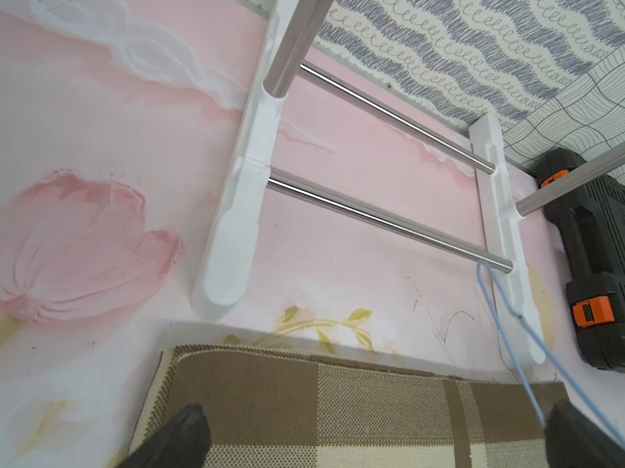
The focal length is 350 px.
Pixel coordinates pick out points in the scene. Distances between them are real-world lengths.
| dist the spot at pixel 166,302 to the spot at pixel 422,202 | 324mm |
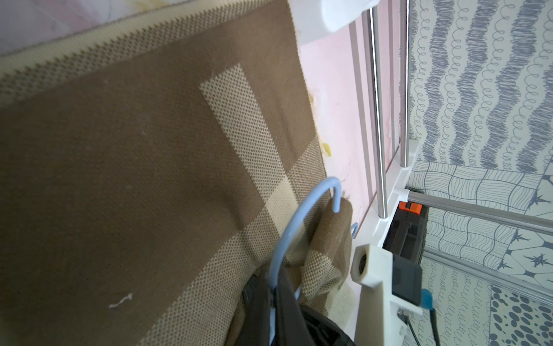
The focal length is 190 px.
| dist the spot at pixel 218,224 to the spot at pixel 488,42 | 559mm |
